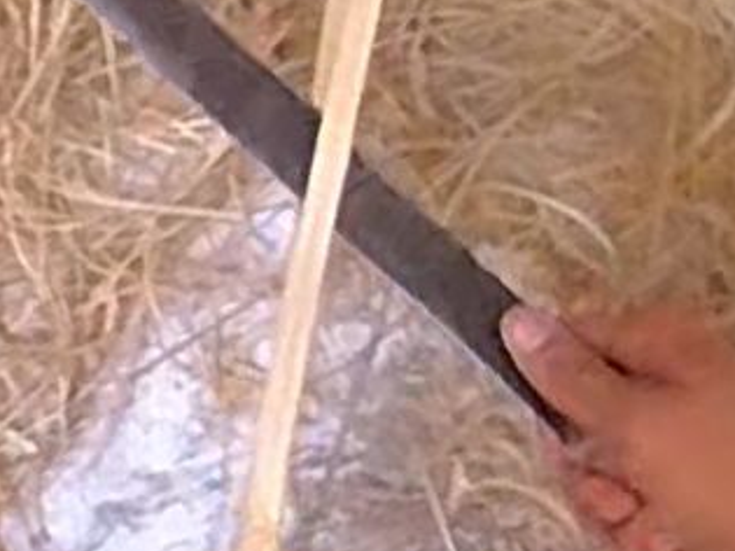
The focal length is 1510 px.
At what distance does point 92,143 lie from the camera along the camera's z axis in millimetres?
818

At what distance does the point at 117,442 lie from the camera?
2.492ft

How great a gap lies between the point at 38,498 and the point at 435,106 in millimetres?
295

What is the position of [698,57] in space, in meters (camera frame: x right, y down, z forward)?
(0.176, -0.116, 0.806)

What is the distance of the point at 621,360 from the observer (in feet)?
1.71

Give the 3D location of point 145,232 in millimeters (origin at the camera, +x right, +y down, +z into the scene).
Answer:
(-116, -23, 783)

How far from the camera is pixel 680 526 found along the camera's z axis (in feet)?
1.66

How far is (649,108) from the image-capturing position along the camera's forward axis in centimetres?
80.0

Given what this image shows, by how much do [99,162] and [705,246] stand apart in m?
0.33

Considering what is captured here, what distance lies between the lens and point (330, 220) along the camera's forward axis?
1.686 ft

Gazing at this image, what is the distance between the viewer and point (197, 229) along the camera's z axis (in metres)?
0.81

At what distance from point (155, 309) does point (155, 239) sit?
0.04m

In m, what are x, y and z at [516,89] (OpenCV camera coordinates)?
(0.081, -0.101, 0.822)

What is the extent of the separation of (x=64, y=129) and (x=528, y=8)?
0.878 feet

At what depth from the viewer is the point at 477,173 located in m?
0.81

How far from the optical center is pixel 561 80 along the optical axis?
83.1 cm

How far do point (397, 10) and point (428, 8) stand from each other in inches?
0.67

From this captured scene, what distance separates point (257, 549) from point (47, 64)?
40.8 cm
